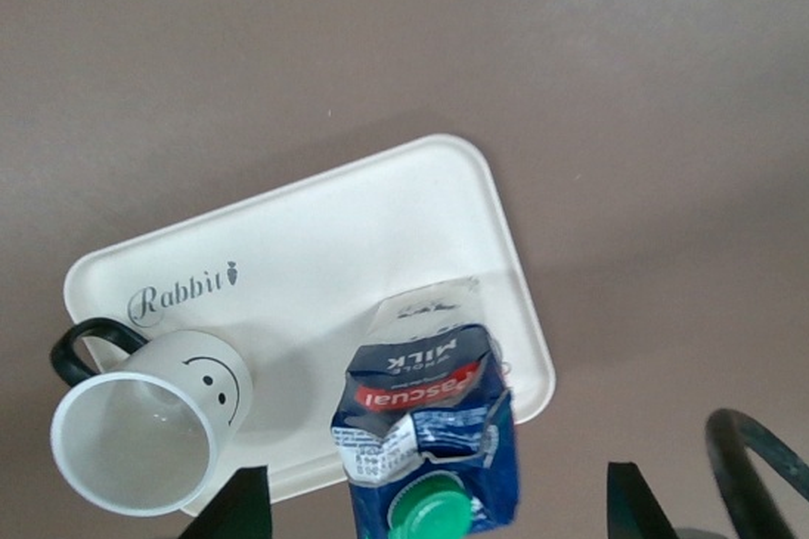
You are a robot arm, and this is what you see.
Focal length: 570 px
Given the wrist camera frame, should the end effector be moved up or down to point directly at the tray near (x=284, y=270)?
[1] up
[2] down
[1] up
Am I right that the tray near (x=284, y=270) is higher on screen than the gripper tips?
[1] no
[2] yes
[2] yes
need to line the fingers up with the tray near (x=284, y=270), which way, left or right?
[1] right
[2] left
[2] left
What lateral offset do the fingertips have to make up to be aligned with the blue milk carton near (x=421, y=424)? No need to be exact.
left 10 millimetres
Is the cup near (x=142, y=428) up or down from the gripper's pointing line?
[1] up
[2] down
[2] down
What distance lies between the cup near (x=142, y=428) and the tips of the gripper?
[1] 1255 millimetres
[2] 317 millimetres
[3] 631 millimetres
[2] 317 millimetres
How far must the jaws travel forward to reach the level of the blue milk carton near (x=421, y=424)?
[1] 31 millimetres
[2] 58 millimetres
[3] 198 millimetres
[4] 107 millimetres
[2] 58 millimetres
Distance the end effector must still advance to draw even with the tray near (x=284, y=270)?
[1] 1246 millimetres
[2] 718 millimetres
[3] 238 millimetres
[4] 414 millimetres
[3] 238 millimetres
